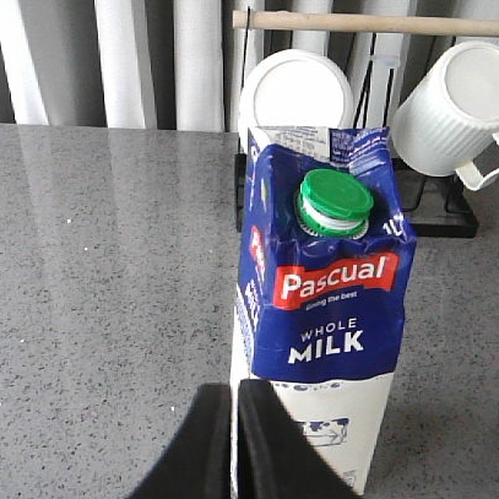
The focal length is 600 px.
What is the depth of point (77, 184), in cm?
61.3
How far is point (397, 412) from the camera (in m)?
0.403
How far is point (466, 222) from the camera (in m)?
0.572
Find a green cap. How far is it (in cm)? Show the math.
Position in the image: (334, 201)
Edge pixels: (299, 195), (368, 212)
Apparent size = √((368 - 299)² + (212 - 195)²) = 71 px
True size ≈ 2.8 cm
Depth = focal length × true size / apparent size = 600 × 2.8 / 71 = 23.7 cm
